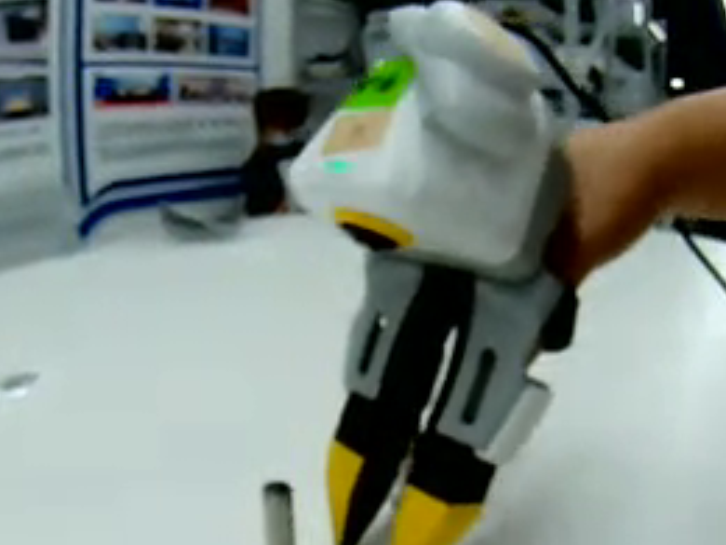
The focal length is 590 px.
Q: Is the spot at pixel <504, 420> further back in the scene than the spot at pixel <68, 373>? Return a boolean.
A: false
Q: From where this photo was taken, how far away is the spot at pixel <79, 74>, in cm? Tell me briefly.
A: Maybe 202.8 cm.
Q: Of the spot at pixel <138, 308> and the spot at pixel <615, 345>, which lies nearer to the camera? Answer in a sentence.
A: That's the spot at pixel <615, 345>.
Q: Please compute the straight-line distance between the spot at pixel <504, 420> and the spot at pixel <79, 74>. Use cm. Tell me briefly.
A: About 231.6 cm, straight-line.
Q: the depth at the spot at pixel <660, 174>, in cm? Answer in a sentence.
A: It's about 21.1 cm away.
